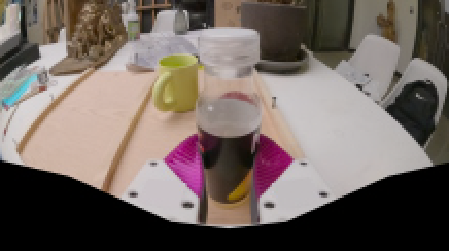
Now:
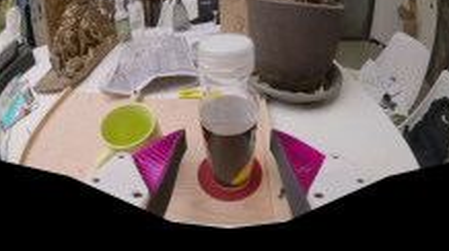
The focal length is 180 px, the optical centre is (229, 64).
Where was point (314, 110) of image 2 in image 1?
[288, 75]
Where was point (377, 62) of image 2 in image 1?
[351, 62]
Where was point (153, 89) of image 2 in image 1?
hidden
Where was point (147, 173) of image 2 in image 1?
on the gripper
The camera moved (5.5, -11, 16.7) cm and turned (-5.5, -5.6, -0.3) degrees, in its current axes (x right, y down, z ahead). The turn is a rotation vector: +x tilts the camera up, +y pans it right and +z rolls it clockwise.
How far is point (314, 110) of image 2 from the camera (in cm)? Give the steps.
In image 1: (288, 75)
Lens distortion: too large to triangulate
Depth ≈ 33.6 cm
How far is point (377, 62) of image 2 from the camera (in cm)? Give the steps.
In image 1: (351, 62)
Lens distortion: too large to triangulate
Depth ≈ 91.6 cm
